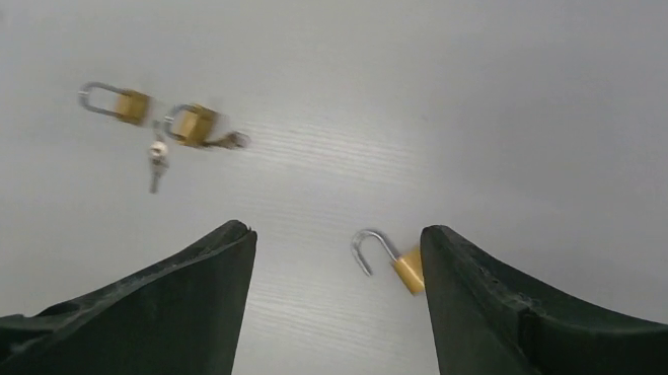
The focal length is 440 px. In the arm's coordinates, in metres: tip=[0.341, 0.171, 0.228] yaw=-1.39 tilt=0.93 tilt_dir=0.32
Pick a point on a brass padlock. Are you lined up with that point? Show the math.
Brass padlock: pixel (132, 104)
Going straight down, the gripper lands at: (386, 210)
Gap right in the image ~ -0.221 m
Gap up in the image ~ 0.090 m
Image right, in the arm's axes = (cos(yaw), sin(yaw)) = (cos(-1.39), sin(-1.39)) = (0.180, -0.984)
Image up, in the arm's axes = (-sin(yaw), cos(yaw)) = (0.984, 0.180)
Move = gap right * image right + gap up * image up = -0.221 * (0.180, -0.984) + 0.090 * (0.984, 0.180) = (0.049, 0.234) m
Target = tip + move = (0.341, 0.171) + (0.049, 0.234) = (0.390, 0.405) m
Distance to move = sqrt(0.049**2 + 0.234**2) = 0.239 m
Lined up (within 0.02 m)? 0.239 >= 0.02, so no
